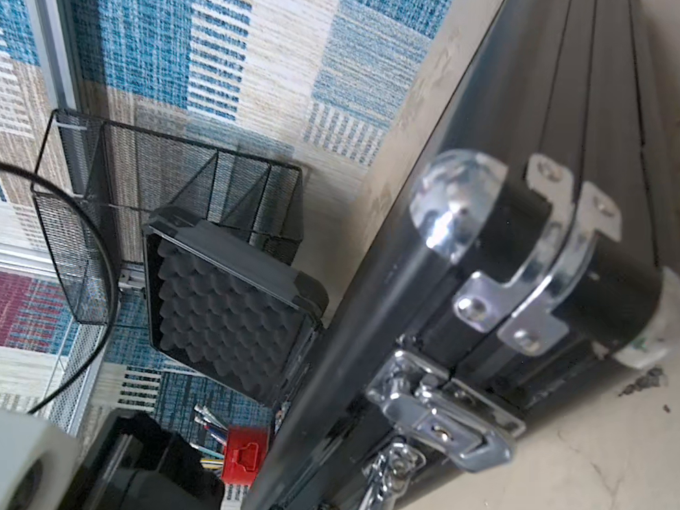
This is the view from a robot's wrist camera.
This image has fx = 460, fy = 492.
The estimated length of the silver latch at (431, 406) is 5.0 cm.
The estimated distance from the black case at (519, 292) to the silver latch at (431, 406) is 4.9 cm.
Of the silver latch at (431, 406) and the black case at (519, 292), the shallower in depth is the black case.
